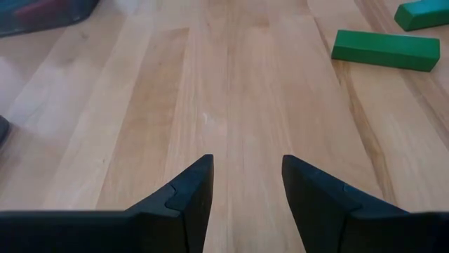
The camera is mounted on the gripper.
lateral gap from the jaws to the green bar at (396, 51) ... 12.5 cm to the right.
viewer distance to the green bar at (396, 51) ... 17.8 cm.
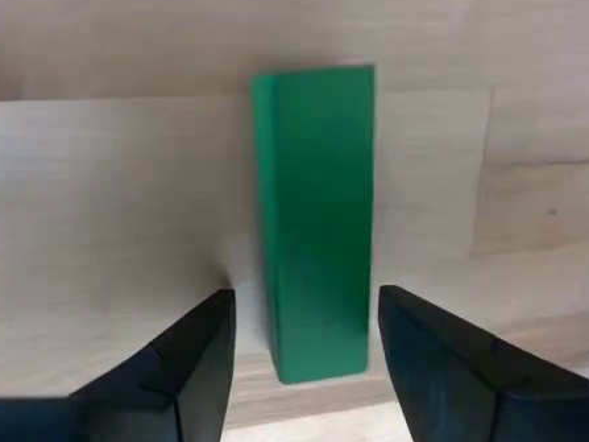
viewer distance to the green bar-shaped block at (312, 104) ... 8.3 cm.
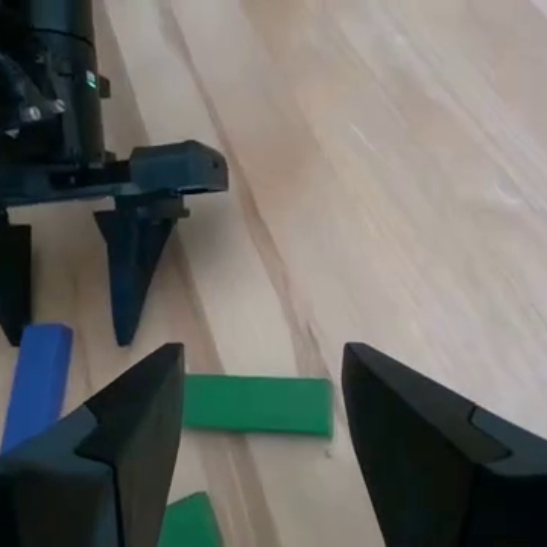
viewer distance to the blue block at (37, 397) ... 25.4 cm.
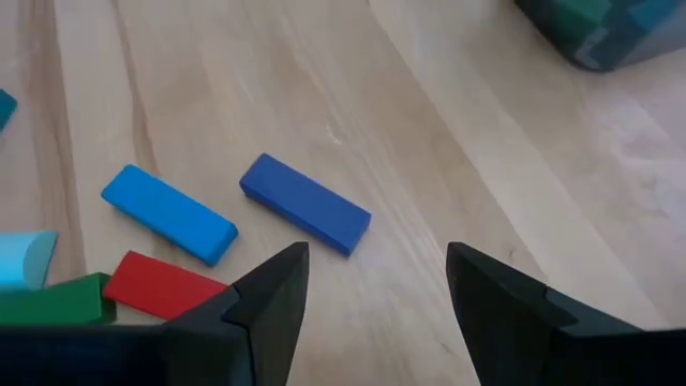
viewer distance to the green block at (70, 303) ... 16.8 cm.
